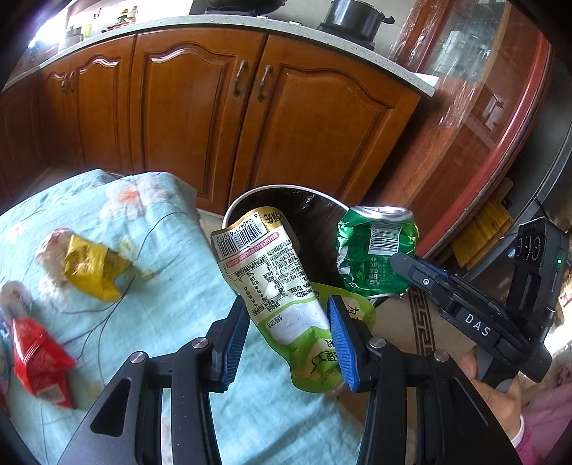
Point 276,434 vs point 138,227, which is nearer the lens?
point 276,434
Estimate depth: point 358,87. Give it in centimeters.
46.5 centimeters
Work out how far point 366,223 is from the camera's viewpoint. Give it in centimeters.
16.8 centimeters
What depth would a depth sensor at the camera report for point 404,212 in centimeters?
16.6 centimeters
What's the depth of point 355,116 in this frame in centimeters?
53.3 centimeters
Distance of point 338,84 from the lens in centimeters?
47.0 centimeters
